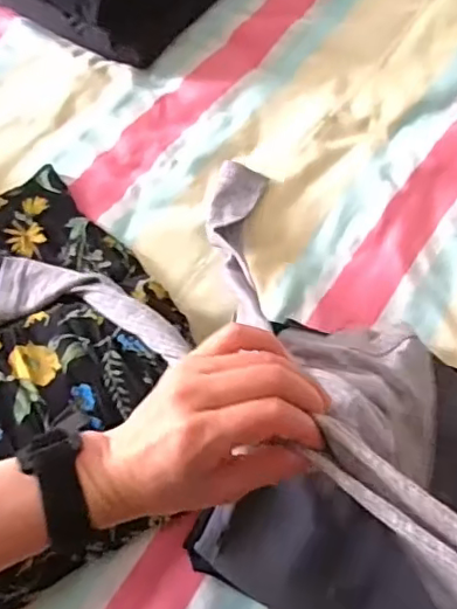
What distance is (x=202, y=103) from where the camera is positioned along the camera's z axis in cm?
74.5

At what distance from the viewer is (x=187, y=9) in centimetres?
79.2

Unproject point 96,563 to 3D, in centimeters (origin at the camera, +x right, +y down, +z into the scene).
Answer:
(-10.3, 20.2, 53.7)

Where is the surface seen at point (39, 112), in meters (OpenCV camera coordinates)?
(-0.217, -0.220, 0.749)

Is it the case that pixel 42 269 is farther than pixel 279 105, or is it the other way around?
pixel 279 105

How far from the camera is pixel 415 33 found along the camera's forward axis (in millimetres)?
757

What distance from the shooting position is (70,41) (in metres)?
0.795

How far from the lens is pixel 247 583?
1.646ft

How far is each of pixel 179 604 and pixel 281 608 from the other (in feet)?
0.271

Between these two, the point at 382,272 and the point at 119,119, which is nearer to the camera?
the point at 382,272

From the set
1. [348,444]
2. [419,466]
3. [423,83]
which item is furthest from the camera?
[423,83]

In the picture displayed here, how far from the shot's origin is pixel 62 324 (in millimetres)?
566

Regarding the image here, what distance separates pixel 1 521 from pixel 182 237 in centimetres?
37.9

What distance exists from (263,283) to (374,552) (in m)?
0.252

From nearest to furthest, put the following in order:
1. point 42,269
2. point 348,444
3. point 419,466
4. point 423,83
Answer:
point 348,444, point 419,466, point 42,269, point 423,83

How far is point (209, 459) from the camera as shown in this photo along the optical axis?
33.0 cm

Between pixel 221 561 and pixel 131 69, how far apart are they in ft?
1.807

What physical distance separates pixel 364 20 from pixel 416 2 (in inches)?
2.67

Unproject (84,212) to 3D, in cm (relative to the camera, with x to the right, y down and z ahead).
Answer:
(-14.7, -9.5, 67.7)

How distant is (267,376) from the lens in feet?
1.109

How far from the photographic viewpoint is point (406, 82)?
73.3 centimetres

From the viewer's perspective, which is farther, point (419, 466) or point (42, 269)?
point (42, 269)

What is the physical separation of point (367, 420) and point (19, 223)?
41.7 cm
